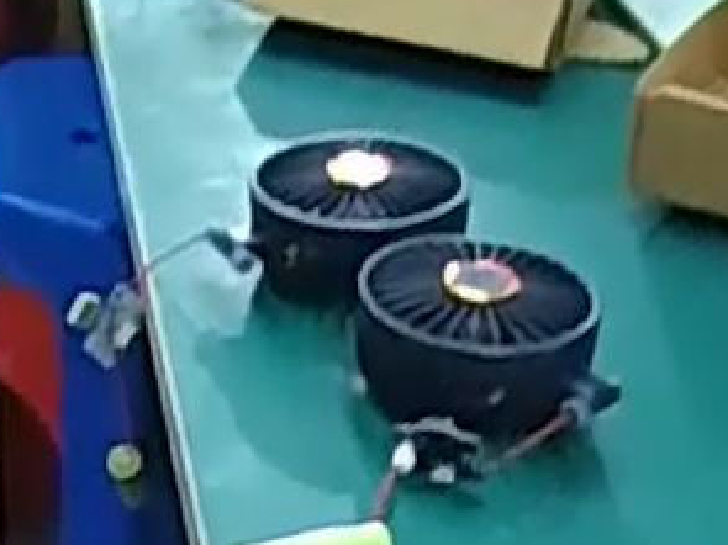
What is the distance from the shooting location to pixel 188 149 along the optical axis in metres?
0.867

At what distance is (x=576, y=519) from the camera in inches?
24.60

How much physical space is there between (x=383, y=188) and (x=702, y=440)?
167 millimetres

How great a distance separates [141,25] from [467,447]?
1.499 ft

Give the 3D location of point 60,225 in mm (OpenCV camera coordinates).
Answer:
(-213, -33, 1321)

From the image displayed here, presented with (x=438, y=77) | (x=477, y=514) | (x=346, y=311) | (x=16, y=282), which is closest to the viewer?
(x=477, y=514)

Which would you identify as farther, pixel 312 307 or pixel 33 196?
pixel 33 196

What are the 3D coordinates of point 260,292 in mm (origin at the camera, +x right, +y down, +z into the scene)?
(-40, 8, 731)

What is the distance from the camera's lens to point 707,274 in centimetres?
79.1

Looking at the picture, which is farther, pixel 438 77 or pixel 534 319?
pixel 438 77

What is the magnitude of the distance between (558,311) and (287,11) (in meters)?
0.378

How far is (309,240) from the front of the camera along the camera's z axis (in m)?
0.724

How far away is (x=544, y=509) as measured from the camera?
62.6 cm

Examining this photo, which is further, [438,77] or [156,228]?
[438,77]

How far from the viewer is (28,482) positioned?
1.331m

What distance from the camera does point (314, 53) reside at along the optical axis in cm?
97.3

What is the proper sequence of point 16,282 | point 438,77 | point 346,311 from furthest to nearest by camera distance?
point 16,282, point 438,77, point 346,311

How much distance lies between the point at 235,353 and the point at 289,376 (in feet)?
0.078

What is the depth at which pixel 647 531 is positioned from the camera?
24.57 inches

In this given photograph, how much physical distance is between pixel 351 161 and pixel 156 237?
8.8cm

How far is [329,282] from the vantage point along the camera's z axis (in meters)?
0.716

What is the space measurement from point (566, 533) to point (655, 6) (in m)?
0.617

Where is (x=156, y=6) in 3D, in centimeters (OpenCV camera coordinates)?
(-11.5, -14.8, 104.3)
